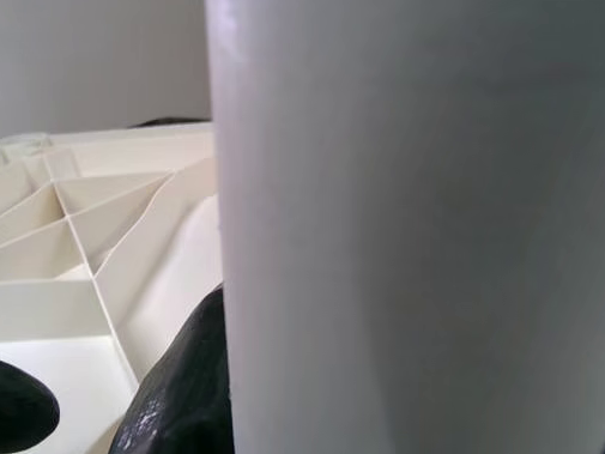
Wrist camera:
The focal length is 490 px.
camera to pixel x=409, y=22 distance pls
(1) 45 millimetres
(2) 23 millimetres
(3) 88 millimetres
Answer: 1
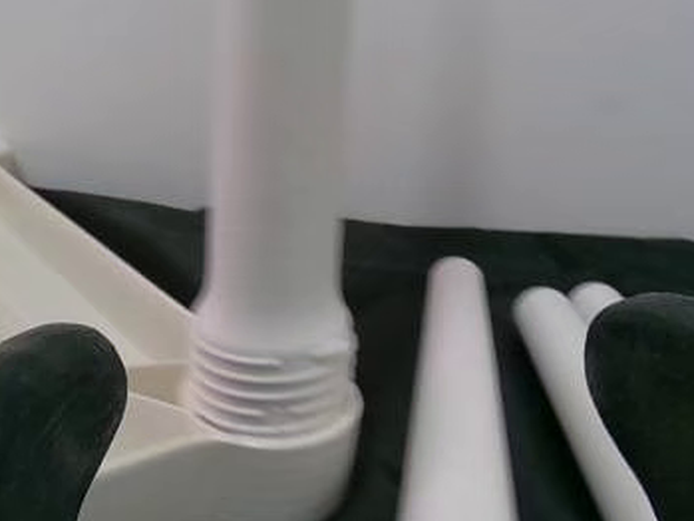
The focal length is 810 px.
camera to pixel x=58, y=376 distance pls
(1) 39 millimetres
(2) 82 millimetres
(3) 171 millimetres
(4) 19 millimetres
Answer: 2
